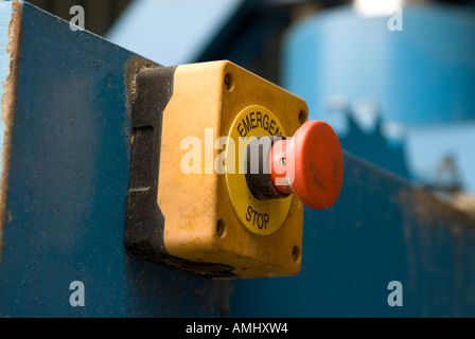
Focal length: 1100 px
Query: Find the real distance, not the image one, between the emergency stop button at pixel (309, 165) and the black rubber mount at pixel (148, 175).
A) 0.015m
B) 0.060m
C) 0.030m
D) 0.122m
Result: B
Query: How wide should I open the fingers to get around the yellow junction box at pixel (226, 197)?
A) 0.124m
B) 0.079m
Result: B
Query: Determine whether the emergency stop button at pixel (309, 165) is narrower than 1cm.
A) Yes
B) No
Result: B
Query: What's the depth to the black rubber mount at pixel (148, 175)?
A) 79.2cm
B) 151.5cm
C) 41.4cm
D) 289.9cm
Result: C
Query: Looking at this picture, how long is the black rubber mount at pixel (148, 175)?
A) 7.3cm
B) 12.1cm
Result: A
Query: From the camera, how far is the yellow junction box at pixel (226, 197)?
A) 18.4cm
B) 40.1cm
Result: B
